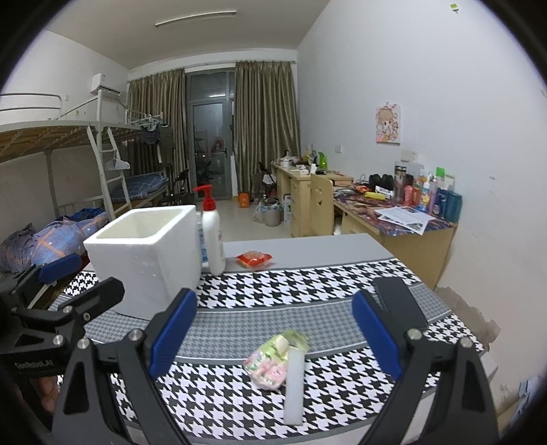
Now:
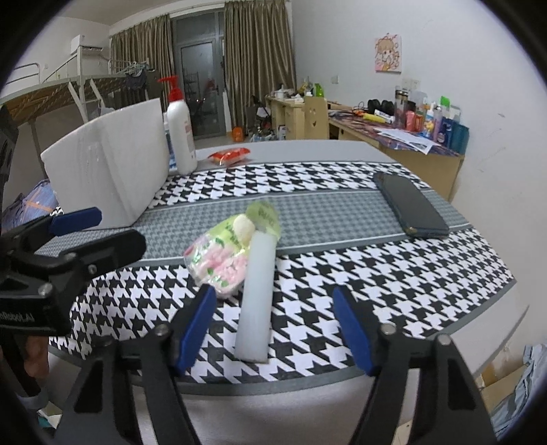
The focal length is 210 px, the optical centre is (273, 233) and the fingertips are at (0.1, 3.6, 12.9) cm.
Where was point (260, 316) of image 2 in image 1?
[297, 400]
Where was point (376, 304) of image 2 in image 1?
[367, 388]
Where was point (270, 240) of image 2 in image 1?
[301, 354]
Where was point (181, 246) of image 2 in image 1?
[231, 350]
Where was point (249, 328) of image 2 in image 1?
[291, 407]
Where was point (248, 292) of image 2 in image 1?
[289, 387]
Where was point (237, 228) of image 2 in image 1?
[278, 346]
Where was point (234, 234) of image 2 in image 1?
[277, 350]
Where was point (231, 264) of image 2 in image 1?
[276, 370]
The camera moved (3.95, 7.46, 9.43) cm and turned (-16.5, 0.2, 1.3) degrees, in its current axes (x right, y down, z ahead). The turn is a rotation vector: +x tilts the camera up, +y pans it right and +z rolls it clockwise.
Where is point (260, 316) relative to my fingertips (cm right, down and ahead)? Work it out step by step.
Match in image 1: (297, 400)
Lens distortion: too large to triangulate
Estimated depth ≈ 13.5 cm
Right of the camera ≈ -0.9 cm
Down from the camera ≈ 5.6 cm
From the fingertips = (right, down, depth) − fingertips = (-0.9, 5.6, 13.5) − (0.1, 3.6, 12.9) = (-1.0, 2.0, 0.6) cm
Is that point where the fingertips would close? no
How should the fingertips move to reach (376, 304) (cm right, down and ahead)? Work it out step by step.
Match in image 1: (367, 388)
Lens distortion: too large to triangulate
Estimated depth ≈ 15.0 cm
Right of the camera ≈ 8.4 cm
Down from the camera ≈ 5.8 cm
From the fingertips = (right, down, depth) − fingertips = (8.4, 5.8, 15.0) − (0.1, 3.6, 12.9) = (8.3, 2.2, 2.1) cm
Is that point where the fingertips would close? no
